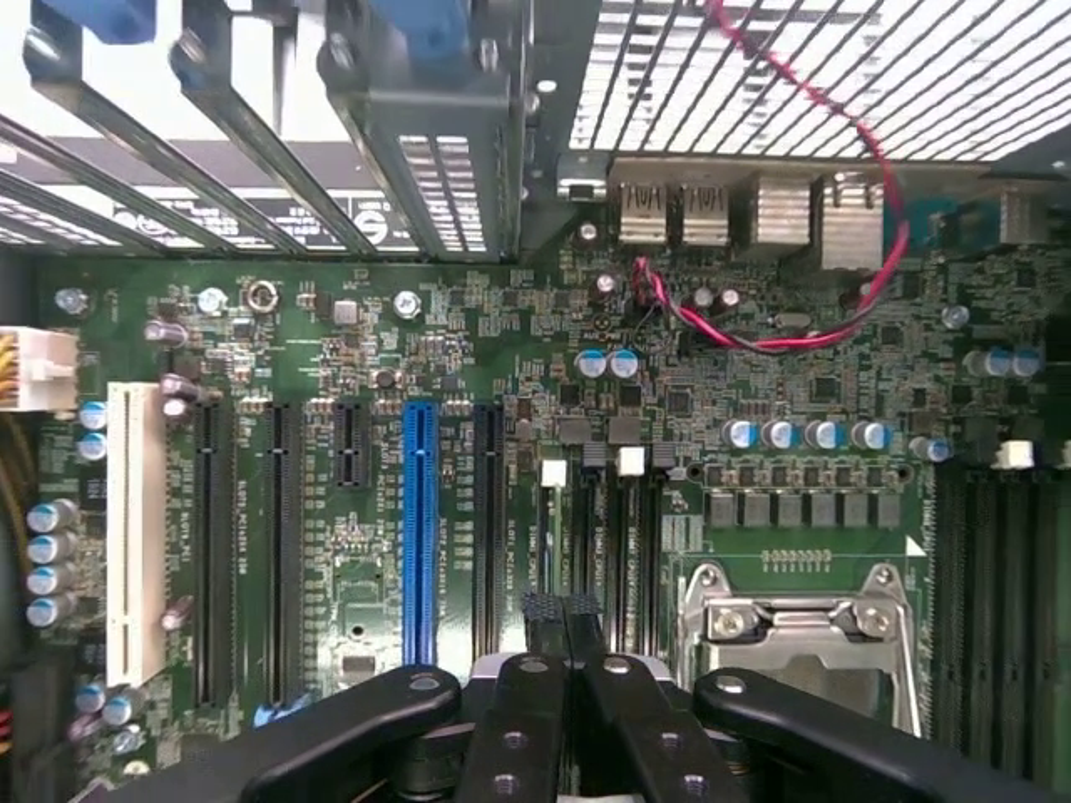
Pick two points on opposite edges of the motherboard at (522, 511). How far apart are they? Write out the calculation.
Physical size ≈ 26.6 cm
Endpoints: (77, 520), (935, 503)
Apparent size = sqrt((935 - 77)^2 + (520 - 503)^2) = 858 px
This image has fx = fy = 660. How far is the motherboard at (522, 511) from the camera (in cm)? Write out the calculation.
Depth = focal length * physical size / apparent size = 660 * 26.6 / 858 = 20.5 cm
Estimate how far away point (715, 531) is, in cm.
20.5
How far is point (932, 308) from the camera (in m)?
0.208
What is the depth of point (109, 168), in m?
0.127
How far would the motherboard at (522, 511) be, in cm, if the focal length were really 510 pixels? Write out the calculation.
Depth = focal length * physical size / apparent size = 510 * 26.6 / 858 = 15.8 cm
